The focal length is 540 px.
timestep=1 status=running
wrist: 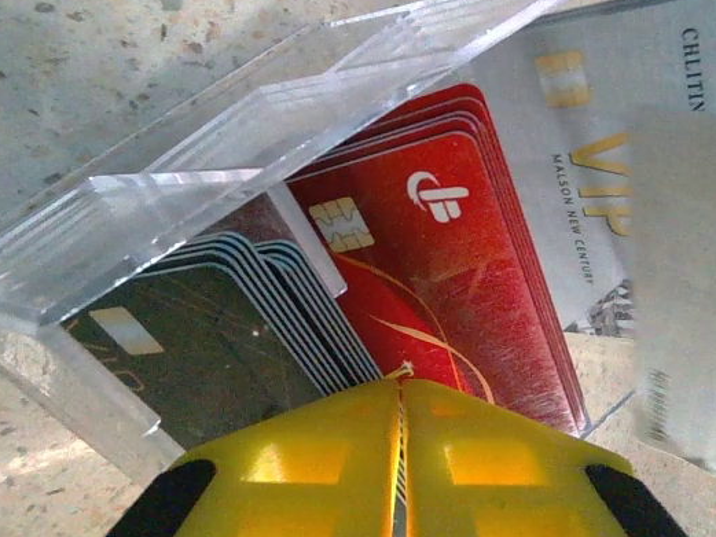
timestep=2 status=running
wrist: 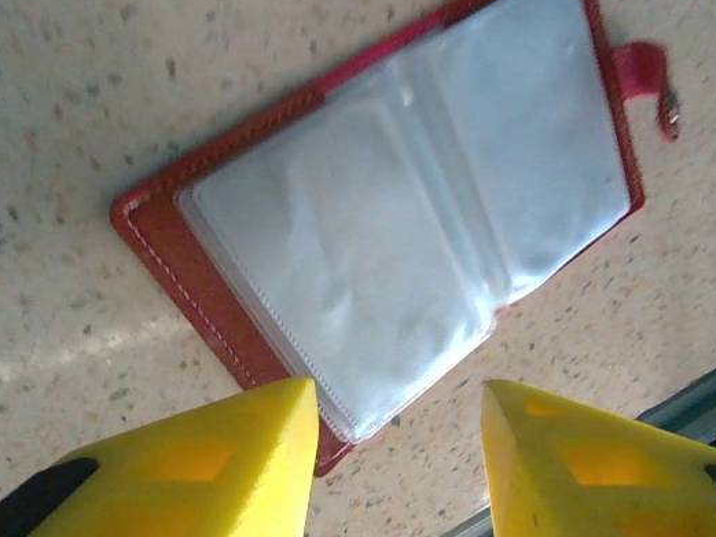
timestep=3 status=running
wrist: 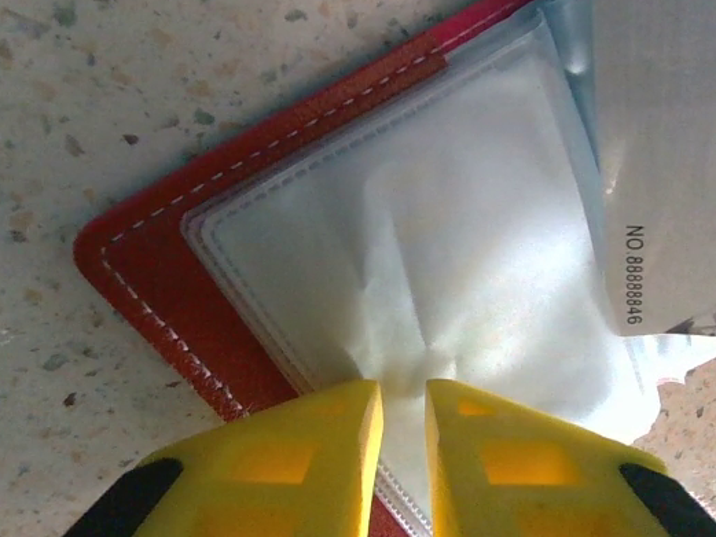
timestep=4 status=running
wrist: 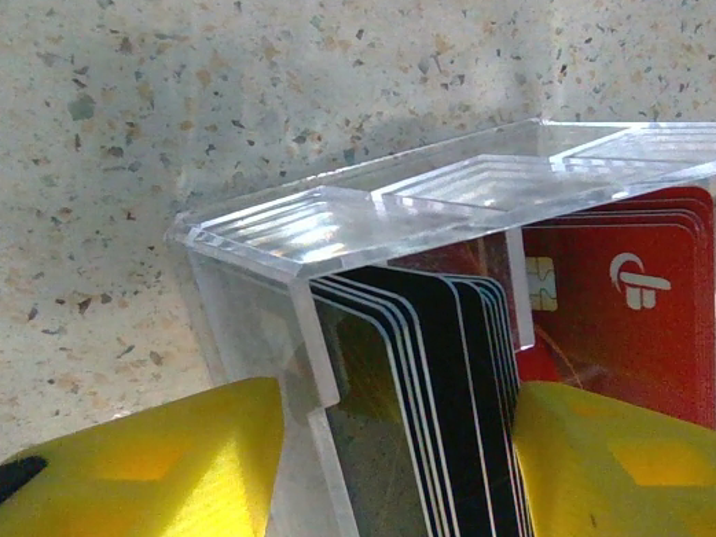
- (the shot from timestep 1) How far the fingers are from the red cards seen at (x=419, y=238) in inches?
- Approximately 1.2 inches.
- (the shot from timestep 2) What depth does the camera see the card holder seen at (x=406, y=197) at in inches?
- Approximately 6.0 inches.
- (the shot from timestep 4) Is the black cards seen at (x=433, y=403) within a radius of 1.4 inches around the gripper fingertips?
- Yes.
